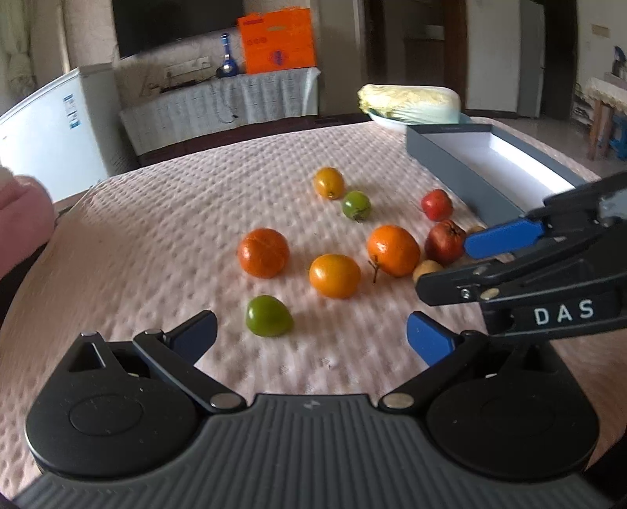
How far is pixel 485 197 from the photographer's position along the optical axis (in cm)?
24.3

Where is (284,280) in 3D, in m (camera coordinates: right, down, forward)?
(-0.022, 0.027, 0.224)

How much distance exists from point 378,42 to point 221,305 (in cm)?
366.0

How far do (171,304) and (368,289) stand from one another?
0.504 feet

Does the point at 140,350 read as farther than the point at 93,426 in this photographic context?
Yes

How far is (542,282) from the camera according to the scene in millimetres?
72

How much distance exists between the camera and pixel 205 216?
12.28 inches

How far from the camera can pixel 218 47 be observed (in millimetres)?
1609

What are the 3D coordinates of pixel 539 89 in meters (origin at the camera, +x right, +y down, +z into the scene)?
(2.689, -1.844, 2.283)

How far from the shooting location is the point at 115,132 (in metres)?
1.458

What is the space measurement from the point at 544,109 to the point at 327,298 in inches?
172.71

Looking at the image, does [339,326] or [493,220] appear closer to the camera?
[339,326]

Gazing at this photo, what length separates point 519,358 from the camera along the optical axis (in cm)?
6.6

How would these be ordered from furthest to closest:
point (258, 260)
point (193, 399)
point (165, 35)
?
point (165, 35)
point (258, 260)
point (193, 399)

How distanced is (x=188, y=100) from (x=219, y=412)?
1.800 m

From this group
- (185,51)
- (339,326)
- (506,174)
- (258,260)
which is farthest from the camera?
(185,51)

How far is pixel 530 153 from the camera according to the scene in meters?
0.325

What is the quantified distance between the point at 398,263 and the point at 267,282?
100mm

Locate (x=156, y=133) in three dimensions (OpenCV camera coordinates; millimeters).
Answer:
(-957, -692, 1522)

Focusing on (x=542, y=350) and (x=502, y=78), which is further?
(x=502, y=78)

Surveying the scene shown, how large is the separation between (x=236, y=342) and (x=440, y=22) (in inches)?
162.55

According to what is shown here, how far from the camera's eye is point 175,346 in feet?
0.322

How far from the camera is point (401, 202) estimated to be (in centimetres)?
30.0
